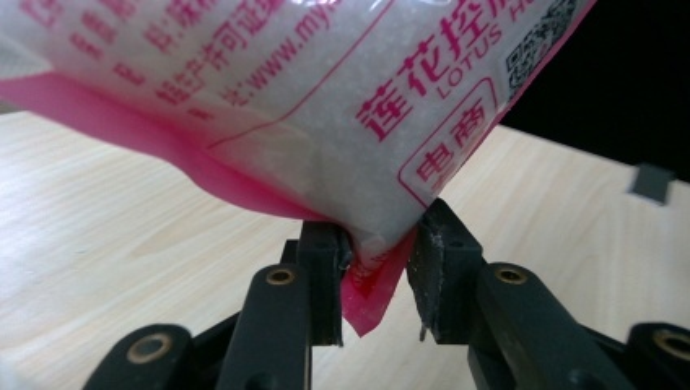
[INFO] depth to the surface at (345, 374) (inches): 5.5
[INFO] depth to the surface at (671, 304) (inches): 6.5
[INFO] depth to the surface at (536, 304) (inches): 2.4
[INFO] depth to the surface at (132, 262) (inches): 7.1
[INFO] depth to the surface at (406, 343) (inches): 5.9
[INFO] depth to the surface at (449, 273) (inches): 2.9
